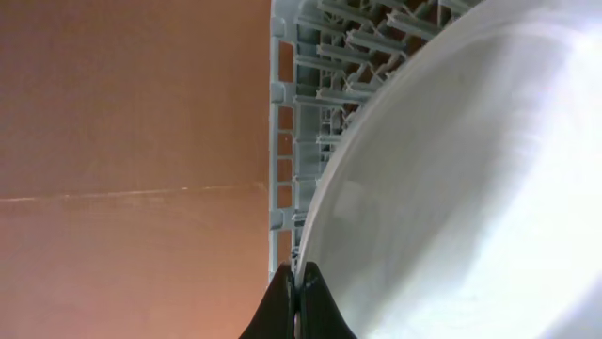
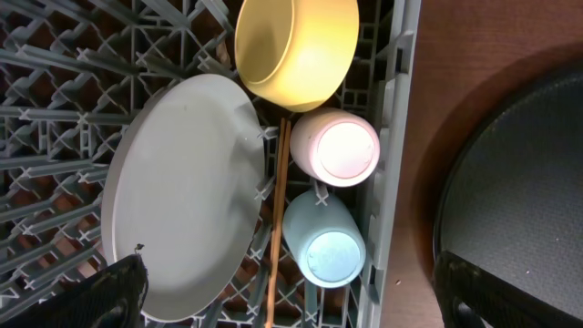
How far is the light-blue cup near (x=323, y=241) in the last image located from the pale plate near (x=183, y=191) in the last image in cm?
11.9 centimeters
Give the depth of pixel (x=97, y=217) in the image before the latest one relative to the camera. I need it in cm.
50.6 centimeters
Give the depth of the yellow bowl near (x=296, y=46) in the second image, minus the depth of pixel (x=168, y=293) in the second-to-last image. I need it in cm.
-36.3 centimeters
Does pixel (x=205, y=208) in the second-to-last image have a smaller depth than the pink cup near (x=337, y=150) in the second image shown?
no
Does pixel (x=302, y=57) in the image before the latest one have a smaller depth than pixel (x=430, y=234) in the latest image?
no
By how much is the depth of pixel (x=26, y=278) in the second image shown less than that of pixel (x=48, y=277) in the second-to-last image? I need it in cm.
19.7 centimeters
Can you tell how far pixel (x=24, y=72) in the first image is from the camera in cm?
45.1 centimeters
